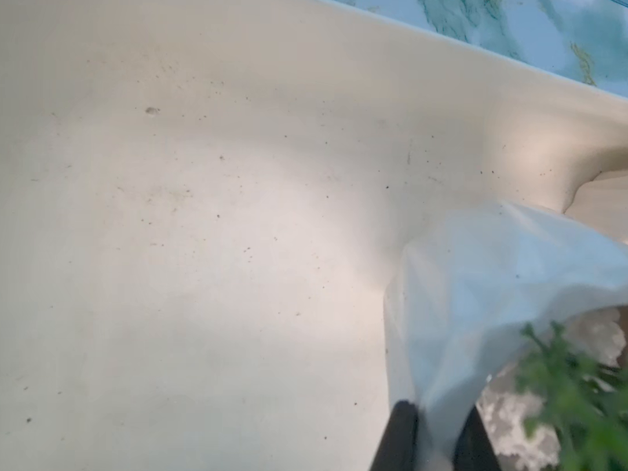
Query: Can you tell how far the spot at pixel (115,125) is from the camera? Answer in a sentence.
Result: From where the picture was taken, the spot at pixel (115,125) is about 17.9 centimetres away.
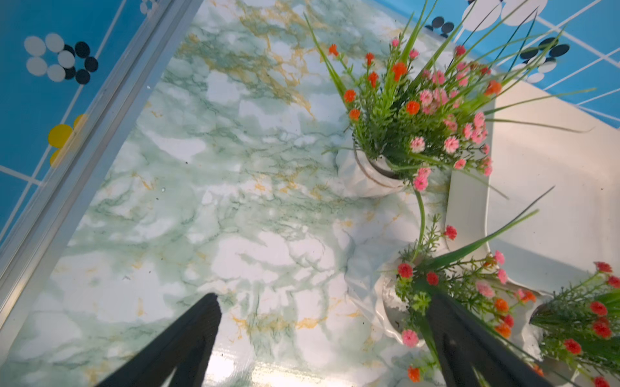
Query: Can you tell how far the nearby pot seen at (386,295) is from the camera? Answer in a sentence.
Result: From where the picture was taken, the nearby pot seen at (386,295) is about 20.2 centimetres away.
